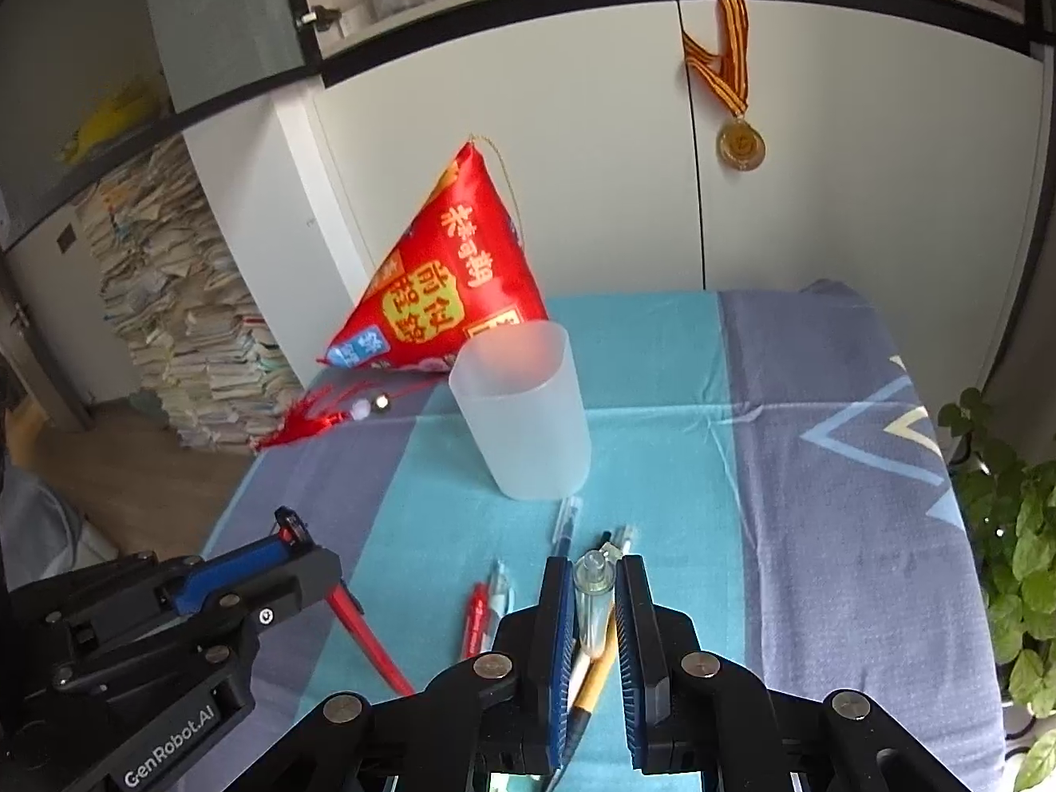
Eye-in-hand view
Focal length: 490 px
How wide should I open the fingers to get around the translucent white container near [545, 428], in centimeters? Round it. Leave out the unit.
7
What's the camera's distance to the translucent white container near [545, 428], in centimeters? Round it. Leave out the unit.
27
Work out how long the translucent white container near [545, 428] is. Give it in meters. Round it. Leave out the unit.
0.11
